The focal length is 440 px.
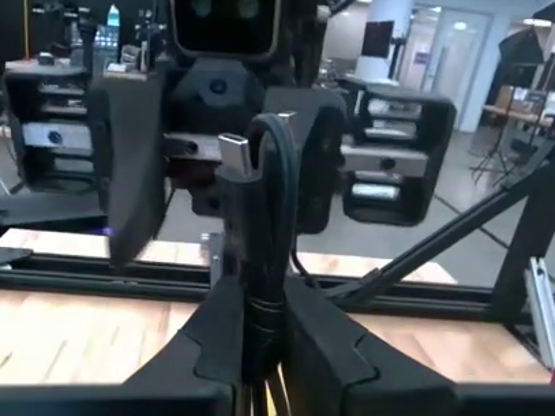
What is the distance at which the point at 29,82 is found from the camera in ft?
0.554

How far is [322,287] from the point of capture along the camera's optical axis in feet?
2.127

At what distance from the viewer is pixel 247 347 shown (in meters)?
0.091

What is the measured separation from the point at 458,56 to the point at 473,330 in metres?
4.648

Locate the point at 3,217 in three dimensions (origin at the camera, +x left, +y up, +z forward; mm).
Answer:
(720, -24, 1075)

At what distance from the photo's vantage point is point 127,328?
512mm

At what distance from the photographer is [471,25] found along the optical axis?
15.325 feet

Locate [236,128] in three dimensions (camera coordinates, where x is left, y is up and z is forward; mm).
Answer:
(18, 34, 188)

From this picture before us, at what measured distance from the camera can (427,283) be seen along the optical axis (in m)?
0.716

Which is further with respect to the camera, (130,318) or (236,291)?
(130,318)

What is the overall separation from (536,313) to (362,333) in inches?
25.60

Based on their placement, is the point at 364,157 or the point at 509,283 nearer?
the point at 364,157

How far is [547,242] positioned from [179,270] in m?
0.499

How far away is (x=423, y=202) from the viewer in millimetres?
199

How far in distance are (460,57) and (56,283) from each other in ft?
16.141

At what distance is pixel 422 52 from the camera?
182.72 inches

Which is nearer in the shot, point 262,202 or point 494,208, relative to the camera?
point 262,202

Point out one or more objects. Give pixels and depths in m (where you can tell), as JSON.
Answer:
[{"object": "black coiled USB cable", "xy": [251, 233]}, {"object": "bundled black cable", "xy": [257, 291]}, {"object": "silver plug", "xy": [236, 146], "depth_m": 0.100}]
